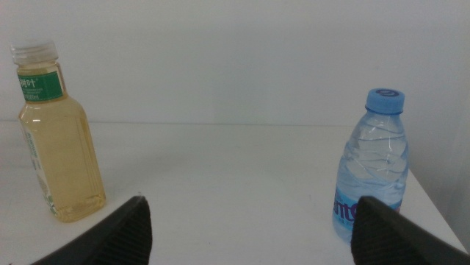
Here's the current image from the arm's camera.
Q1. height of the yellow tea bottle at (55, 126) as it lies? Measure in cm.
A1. The yellow tea bottle at (55, 126) stands 19.6 cm high.

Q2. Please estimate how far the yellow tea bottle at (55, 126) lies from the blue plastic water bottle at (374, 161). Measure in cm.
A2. Going straight from the yellow tea bottle at (55, 126) to the blue plastic water bottle at (374, 161) covers 31.5 cm.

